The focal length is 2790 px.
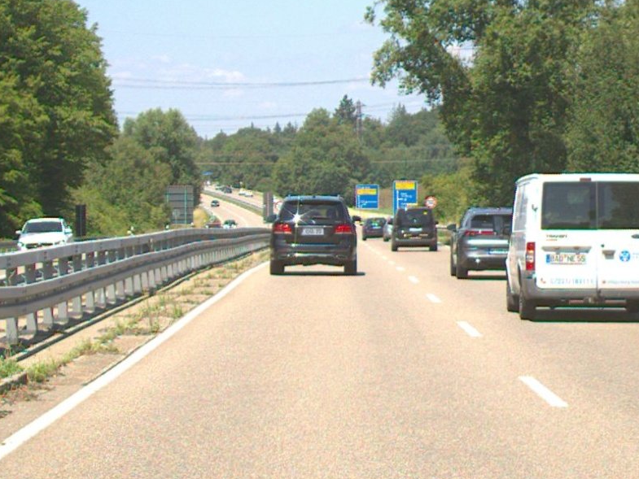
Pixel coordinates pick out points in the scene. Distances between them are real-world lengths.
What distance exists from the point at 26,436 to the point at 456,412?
12.3ft

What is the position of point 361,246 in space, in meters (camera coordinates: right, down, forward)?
(0.89, 0.15, 59.39)

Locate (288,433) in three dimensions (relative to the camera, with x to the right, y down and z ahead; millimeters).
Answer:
(-205, 1266, 18417)

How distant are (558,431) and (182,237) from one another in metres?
38.4

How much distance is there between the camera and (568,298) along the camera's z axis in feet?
117

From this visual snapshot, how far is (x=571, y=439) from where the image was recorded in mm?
18059

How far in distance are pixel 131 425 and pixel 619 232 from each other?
57.0 ft

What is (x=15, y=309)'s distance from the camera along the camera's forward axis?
26.1m

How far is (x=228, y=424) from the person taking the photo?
19.2m

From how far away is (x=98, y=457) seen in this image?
54.3 feet

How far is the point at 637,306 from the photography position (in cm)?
3628

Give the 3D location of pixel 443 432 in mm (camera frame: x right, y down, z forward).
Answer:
(823, 1272, 18561)

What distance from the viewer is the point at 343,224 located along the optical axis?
59.8 m

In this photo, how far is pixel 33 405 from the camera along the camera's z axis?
821 inches

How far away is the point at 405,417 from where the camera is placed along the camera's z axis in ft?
65.5
